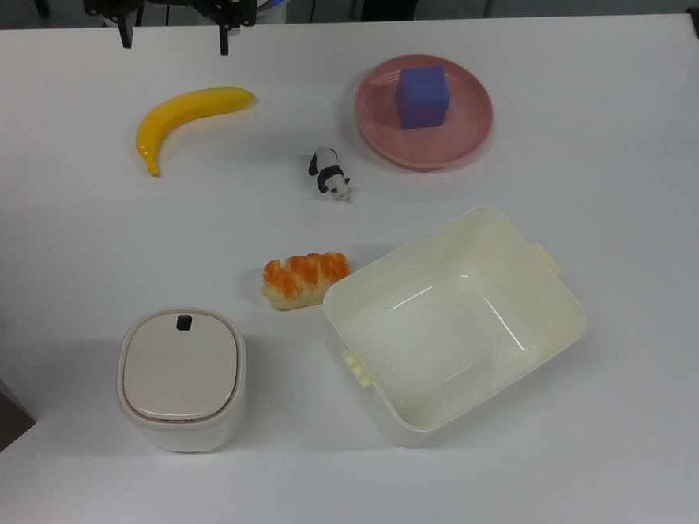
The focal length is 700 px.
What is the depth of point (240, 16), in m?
0.62
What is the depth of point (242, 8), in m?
0.61
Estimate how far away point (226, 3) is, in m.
0.63
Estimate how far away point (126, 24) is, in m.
0.65
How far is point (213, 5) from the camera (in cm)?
61.0
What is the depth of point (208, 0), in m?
0.61
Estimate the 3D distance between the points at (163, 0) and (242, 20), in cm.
7.1
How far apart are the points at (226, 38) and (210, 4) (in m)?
0.05
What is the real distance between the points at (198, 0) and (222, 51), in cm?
7.4
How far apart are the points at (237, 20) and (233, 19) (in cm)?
0.4
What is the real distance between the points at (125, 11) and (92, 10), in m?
0.03
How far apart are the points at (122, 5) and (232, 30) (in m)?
0.10
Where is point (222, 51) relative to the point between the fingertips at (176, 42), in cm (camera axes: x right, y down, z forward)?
4.5, 1.1, -0.7
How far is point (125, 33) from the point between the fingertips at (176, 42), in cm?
4.9
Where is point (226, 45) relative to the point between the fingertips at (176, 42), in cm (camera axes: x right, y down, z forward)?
4.9, 0.7, -1.0
